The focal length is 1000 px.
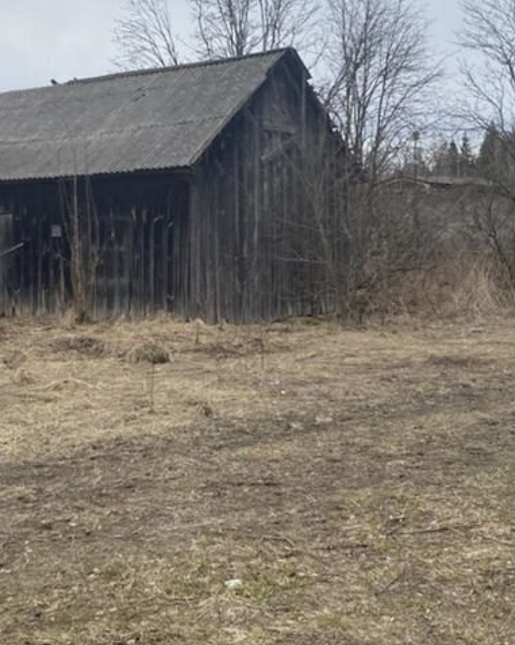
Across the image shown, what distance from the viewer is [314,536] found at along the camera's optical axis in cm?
467

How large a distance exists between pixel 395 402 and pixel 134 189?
1003 cm

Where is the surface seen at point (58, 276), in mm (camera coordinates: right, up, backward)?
(-3695, 858, -18417)

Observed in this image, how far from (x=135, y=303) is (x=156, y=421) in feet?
32.9

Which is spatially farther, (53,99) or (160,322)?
(53,99)

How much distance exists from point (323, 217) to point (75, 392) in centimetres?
922

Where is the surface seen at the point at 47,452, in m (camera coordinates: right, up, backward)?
(-1.36, -0.84, -6.50)

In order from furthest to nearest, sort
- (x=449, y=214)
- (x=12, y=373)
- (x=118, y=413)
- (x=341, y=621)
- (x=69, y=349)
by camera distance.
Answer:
(x=449, y=214) > (x=69, y=349) > (x=12, y=373) > (x=118, y=413) > (x=341, y=621)

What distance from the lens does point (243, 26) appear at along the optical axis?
39.6 metres

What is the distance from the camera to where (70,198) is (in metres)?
18.0

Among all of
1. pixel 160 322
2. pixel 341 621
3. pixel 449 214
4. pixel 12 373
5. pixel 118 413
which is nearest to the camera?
pixel 341 621

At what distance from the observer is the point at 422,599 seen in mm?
3874

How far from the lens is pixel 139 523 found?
16.0 ft

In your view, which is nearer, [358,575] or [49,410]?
[358,575]

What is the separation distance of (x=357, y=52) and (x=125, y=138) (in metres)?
5.81

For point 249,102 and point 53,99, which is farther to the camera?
point 53,99

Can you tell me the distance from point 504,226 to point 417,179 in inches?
143

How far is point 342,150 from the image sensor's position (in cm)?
1826

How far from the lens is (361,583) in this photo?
4045 mm

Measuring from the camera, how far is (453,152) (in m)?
26.4

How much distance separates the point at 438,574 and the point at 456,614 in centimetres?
43

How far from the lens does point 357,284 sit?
16.9 metres

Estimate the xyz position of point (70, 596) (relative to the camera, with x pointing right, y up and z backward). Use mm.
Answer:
(-713, -1042, -3866)
